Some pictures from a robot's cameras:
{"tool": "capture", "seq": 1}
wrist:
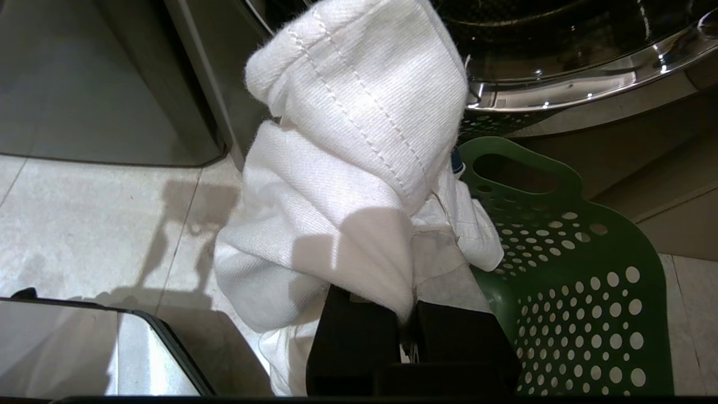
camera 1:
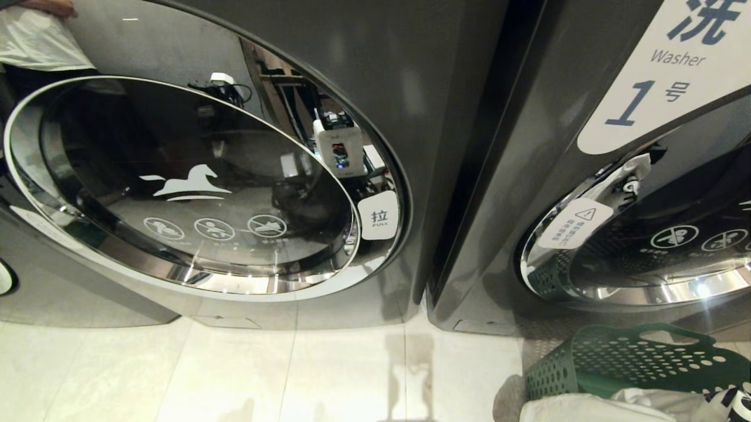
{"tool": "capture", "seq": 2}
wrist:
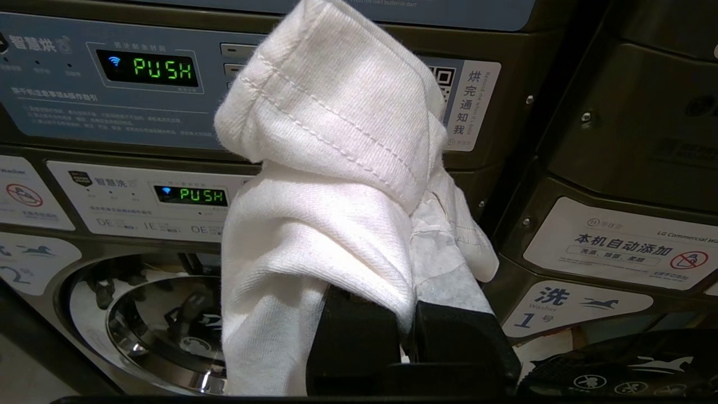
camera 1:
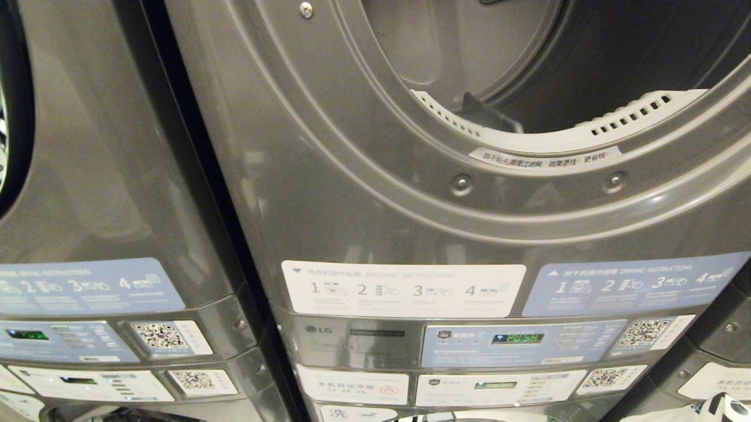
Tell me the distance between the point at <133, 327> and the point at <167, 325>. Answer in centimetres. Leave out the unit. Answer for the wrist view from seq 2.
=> 5.7
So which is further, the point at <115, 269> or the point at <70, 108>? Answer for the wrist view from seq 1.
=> point at <115, 269>
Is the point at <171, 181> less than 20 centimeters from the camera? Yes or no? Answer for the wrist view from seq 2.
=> No.
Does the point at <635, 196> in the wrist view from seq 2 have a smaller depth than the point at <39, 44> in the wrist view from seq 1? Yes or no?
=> Yes.
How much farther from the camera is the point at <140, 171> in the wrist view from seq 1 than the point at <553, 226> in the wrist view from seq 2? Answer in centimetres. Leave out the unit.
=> 33.0
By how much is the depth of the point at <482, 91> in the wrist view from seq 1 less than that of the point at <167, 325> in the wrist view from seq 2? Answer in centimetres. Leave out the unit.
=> 21.2
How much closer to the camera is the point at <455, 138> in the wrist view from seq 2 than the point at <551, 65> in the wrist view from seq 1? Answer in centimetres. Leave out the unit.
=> 6.9
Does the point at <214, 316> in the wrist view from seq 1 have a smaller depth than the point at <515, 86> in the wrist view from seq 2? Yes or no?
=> No.
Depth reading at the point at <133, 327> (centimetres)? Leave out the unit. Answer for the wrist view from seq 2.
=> 60.5
